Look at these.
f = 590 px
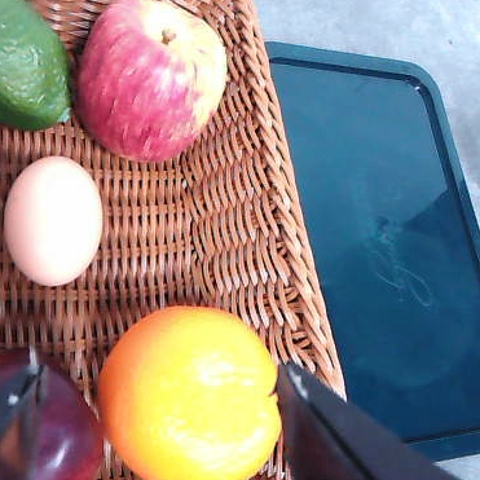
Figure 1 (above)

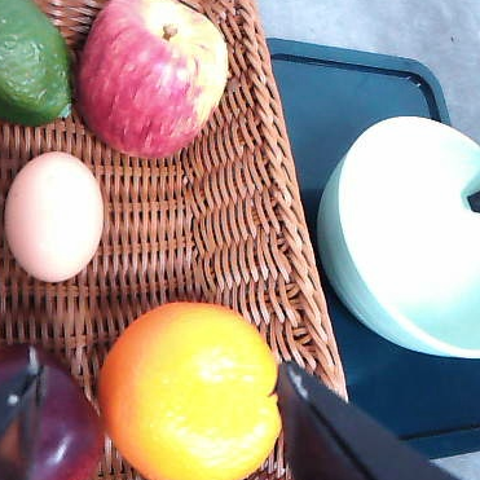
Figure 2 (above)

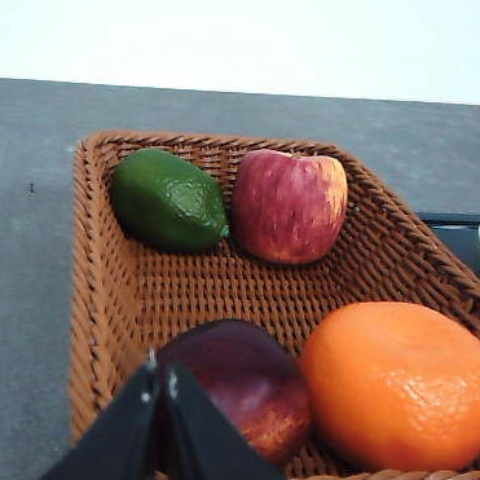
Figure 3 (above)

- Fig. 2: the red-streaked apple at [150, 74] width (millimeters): 67
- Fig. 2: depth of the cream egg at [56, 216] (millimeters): 250
